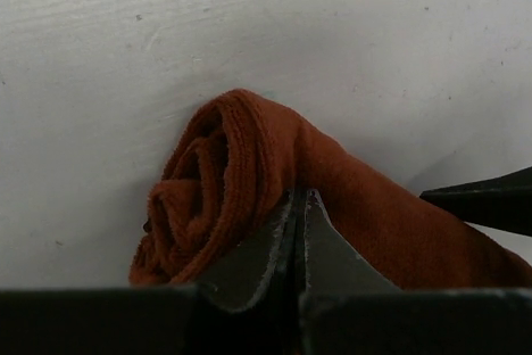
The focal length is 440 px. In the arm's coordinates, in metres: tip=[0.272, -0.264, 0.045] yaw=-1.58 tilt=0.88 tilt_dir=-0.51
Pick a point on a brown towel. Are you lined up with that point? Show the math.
Brown towel: at (244, 149)
Where the gripper would land, going straight down: (260, 174)
Offset right in the picture ≈ -0.020 m
Offset up in the picture ≈ 0.018 m
Picture right, in the arm's axes = (cos(yaw), sin(yaw)) = (cos(-1.58), sin(-1.58)) = (-0.009, -1.000)
Picture up, in the arm's axes = (-sin(yaw), cos(yaw)) = (1.000, -0.009)
Move = offset right * picture right + offset up * picture up = -0.020 * (-0.009, -1.000) + 0.018 * (1.000, -0.009) = (0.018, 0.020) m
Target = tip + move = (0.272, -0.264) + (0.018, 0.020) = (0.290, -0.244) m
Distance to move = sqrt(0.018^2 + 0.020^2) = 0.027 m
Lined up (within 0.02 m)? 0.027 >= 0.02, so no
